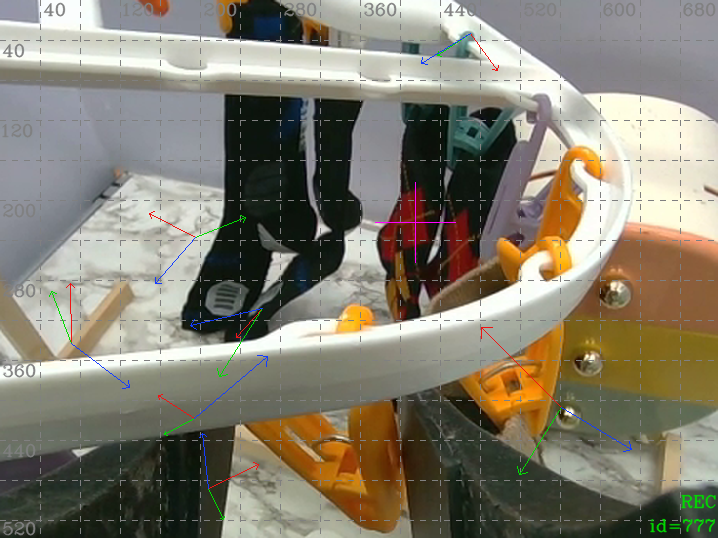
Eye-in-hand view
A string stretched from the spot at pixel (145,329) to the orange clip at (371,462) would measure 61.0 cm.
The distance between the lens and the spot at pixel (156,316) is 69.6 cm.
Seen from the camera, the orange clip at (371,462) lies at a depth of 12.6 cm.
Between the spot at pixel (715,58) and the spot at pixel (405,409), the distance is 49.1 cm.
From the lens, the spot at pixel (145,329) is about 68.3 cm away.
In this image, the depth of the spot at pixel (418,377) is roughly 10.4 cm.
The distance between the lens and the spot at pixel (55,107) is 81.0 cm.
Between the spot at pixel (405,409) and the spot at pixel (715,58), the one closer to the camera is the spot at pixel (405,409).
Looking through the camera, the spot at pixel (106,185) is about 92.9 cm away.
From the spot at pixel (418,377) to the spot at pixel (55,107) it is 85.1 cm.
